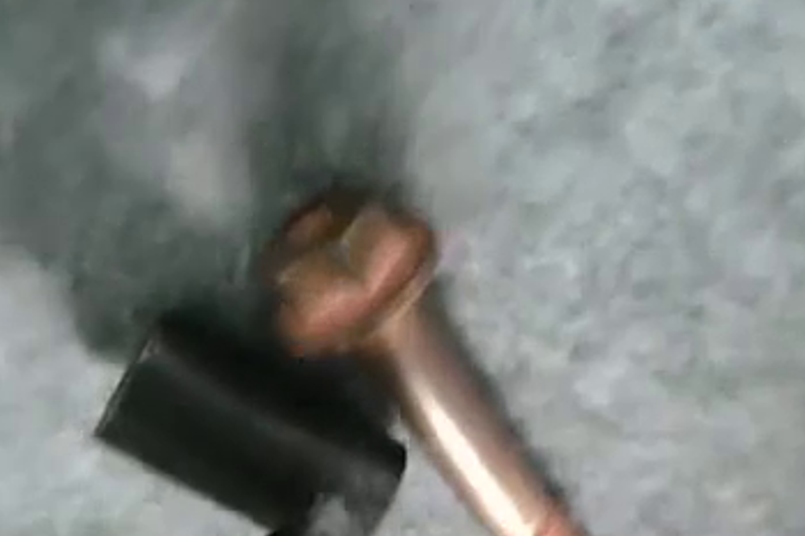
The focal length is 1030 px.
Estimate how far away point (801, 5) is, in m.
0.10
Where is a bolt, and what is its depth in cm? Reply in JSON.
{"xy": [433, 401], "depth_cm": 11.8}
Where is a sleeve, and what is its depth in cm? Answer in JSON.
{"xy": [244, 435], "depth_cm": 11.9}
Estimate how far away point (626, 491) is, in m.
0.13
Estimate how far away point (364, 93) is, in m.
0.11
